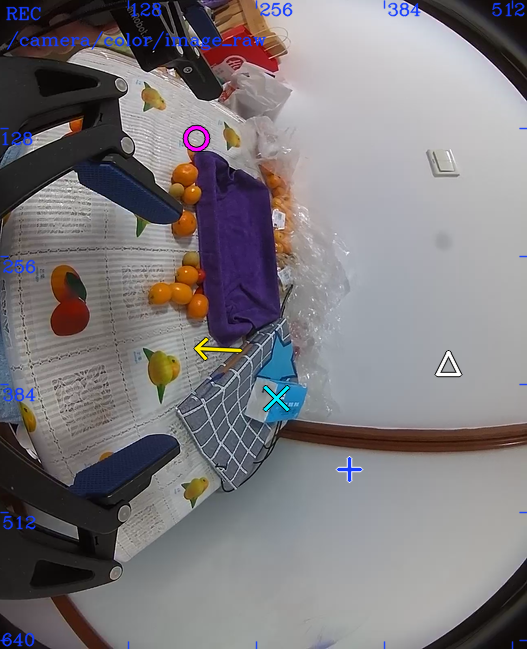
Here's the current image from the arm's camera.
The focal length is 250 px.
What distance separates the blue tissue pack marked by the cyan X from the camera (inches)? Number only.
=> 19.1
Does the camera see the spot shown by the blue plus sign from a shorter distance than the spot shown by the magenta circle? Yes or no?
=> No.
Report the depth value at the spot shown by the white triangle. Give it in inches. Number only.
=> 20.8
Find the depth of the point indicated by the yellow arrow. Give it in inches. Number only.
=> 16.3
